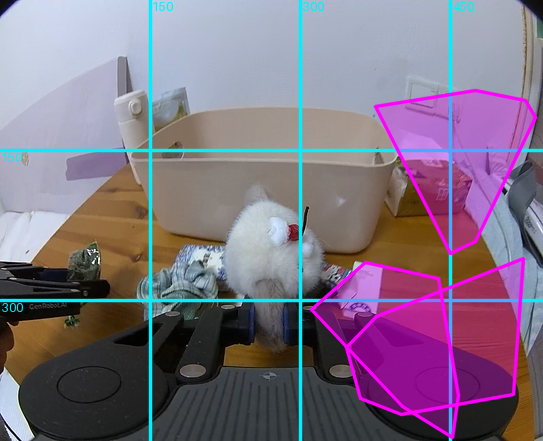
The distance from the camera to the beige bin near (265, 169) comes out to 8.2 inches.
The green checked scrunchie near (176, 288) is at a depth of 7.5 inches.
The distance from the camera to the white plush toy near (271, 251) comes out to 4.9 inches.
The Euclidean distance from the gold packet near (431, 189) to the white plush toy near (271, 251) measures 11.2 inches.
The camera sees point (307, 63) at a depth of 19.9 inches.
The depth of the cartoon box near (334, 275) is 8.6 inches.
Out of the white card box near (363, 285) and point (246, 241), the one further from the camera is the white card box near (363, 285).
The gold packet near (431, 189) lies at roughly 11.4 inches from the camera.
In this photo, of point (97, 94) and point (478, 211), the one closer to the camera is point (478, 211).
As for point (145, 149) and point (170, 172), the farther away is point (145, 149).
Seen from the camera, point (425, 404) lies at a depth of 1.6 inches.
